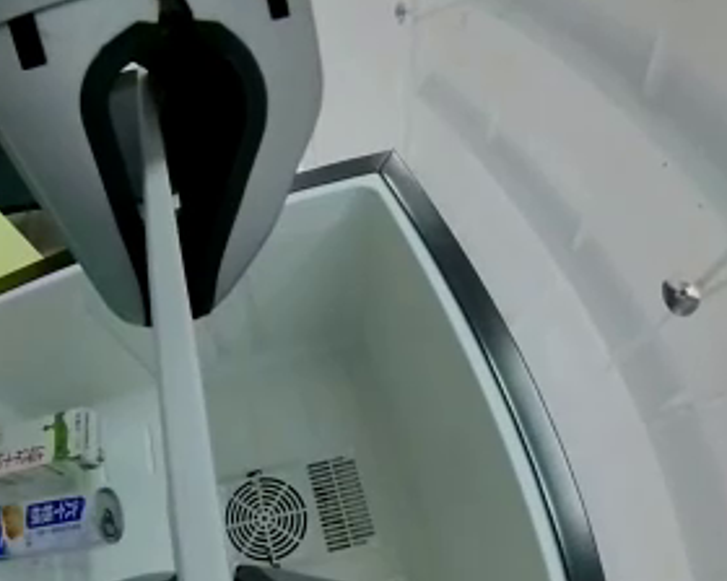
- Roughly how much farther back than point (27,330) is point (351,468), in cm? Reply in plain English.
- Taking point (27,330) as the reference, point (351,468) is farther away by 12.7 cm.
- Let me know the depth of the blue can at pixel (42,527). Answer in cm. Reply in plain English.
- The blue can at pixel (42,527) sits 19.7 cm from the camera.
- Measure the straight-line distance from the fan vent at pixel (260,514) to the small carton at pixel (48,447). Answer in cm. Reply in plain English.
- From the fan vent at pixel (260,514) to the small carton at pixel (48,447) it is 21.0 cm.
